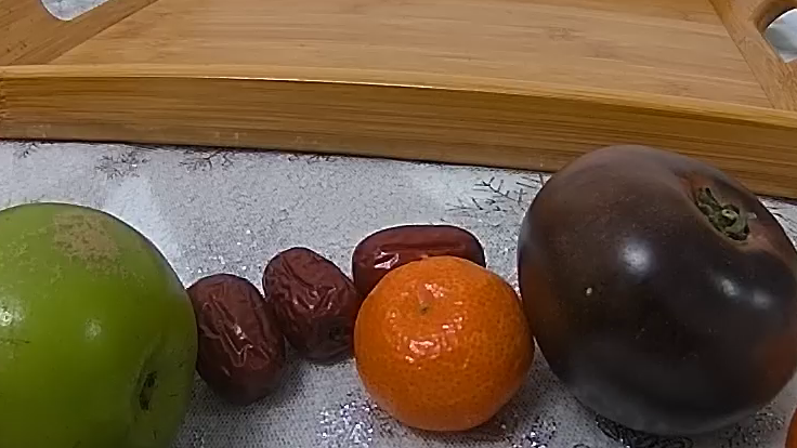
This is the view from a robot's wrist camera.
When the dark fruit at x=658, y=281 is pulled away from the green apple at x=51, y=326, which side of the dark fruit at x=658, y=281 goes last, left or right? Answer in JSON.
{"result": "left"}
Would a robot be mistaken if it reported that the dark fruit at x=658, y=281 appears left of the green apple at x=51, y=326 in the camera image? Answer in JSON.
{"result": "yes"}
